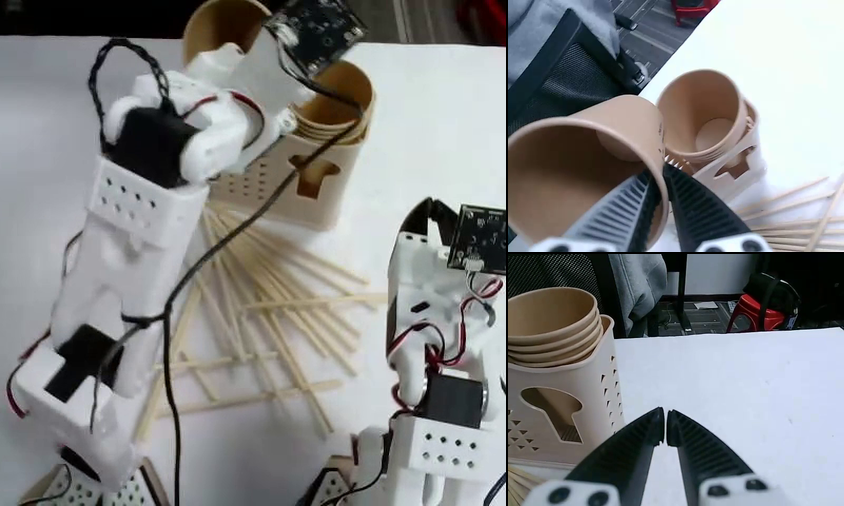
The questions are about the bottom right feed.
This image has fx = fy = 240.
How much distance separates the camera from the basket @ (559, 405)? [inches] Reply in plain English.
About 8.1 in.
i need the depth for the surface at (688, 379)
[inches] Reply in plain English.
About 15.0 in from the camera.
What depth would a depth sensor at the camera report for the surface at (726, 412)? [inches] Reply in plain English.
13.2 in, roughly.
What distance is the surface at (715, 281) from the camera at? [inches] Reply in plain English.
73.2 in from the camera.
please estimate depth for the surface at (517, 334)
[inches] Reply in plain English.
Close to 7.3 in.
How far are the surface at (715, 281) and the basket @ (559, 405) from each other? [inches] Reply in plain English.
Approximately 73.7 in.
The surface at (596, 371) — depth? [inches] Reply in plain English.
Its depth is about 7.0 in.
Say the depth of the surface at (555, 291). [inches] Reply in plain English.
The surface at (555, 291) sits about 7.7 in away.
